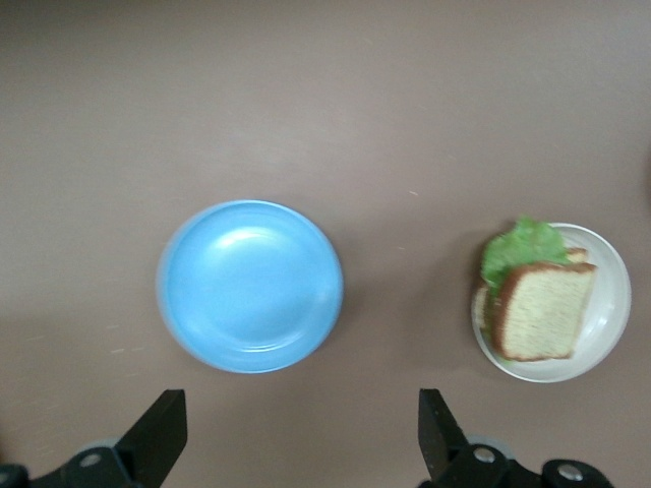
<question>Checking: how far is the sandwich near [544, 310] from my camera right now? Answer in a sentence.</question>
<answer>The sandwich near [544, 310] has a depth from the camera of 16.7 inches.</answer>
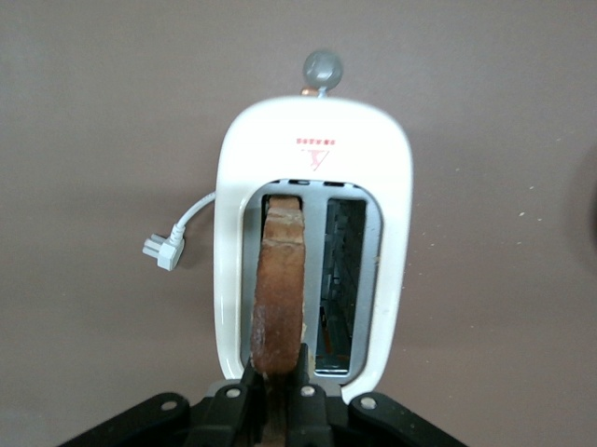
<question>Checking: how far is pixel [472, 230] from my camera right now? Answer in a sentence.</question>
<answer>Pixel [472, 230] has a depth from the camera of 15.8 inches.</answer>
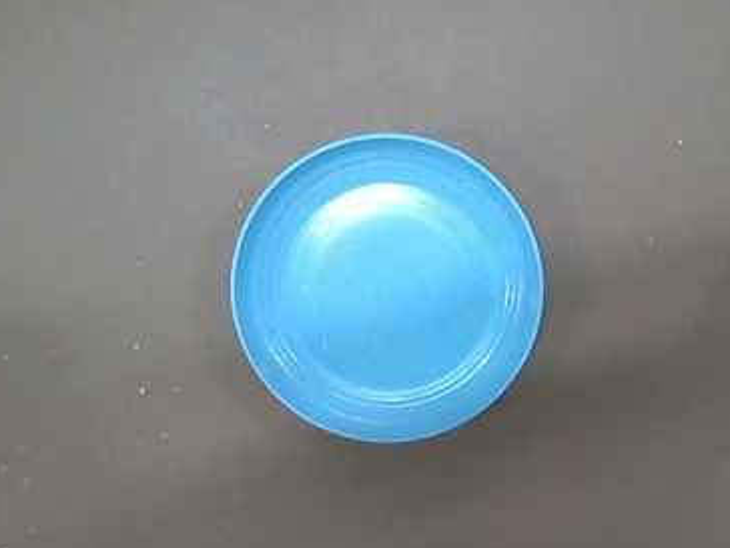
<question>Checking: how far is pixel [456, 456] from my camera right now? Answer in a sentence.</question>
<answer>Pixel [456, 456] has a depth from the camera of 20.8 inches.</answer>
